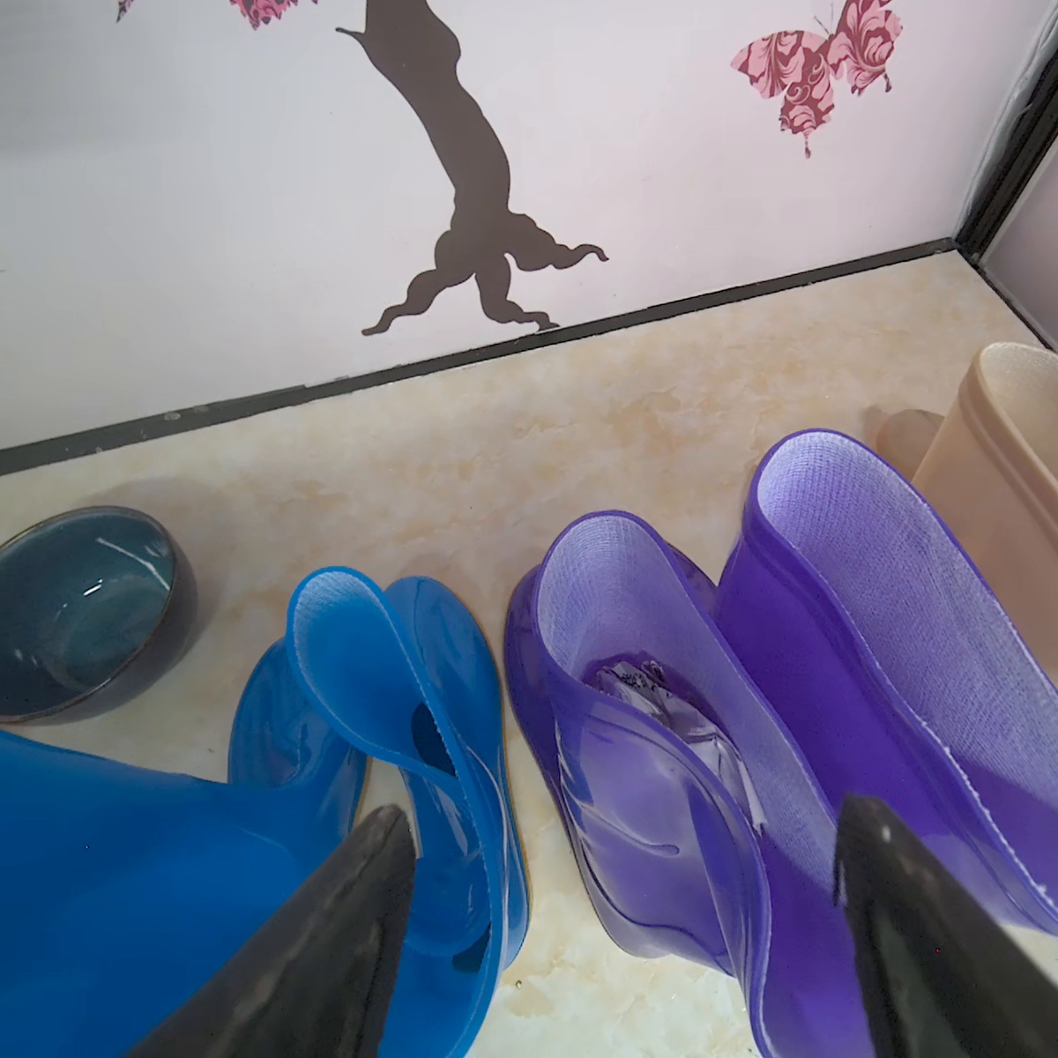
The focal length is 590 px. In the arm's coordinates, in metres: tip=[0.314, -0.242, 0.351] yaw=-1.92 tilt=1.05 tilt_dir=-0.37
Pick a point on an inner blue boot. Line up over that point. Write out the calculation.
Inner blue boot: at (404, 659)
Spot straight below the gripper: (592, 903)
Gap right in the image: about -0.062 m
Gap up in the image: about 0.054 m
Image right, in the arm's axes = (cos(yaw), sin(yaw)) = (cos(-1.92), sin(-1.92)) = (-0.342, -0.940)
Image up, in the arm's axes = (-sin(yaw), cos(yaw)) = (0.940, -0.342)
Move = gap right * image right + gap up * image up = -0.062 * (-0.342, -0.940) + 0.054 * (0.940, -0.342) = (0.072, 0.040) m
New position = tip + move = (0.314, -0.242) + (0.072, 0.040) = (0.386, -0.202) m
Length of the move = sqrt(0.072^2 + 0.040^2) = 0.082 m
Lined up already (within 0.02 m)? 0.082 >= 0.02, so no
